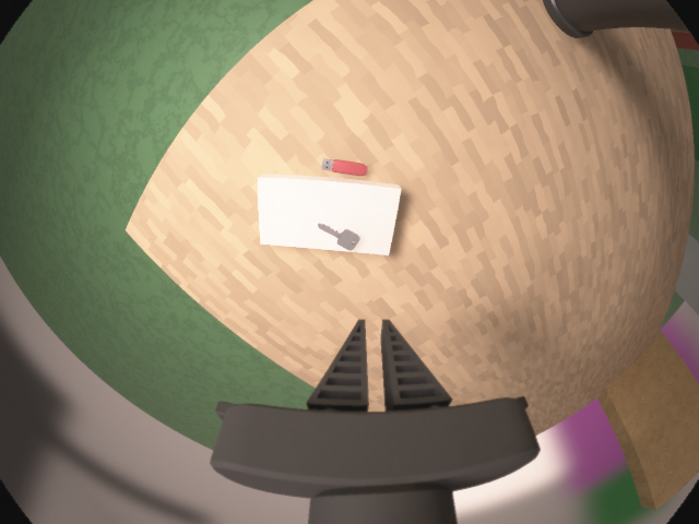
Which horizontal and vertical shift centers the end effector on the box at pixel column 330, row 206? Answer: Left by 3.7 centimetres; up by 1.1 centimetres.
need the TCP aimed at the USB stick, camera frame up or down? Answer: Up.
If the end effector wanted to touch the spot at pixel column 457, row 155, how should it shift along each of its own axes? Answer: Right by 10.7 centimetres; up by 7.1 centimetres; forward by 19.3 centimetres.
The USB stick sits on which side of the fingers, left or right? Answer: Left.
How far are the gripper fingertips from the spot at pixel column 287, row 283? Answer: 24.4 centimetres.
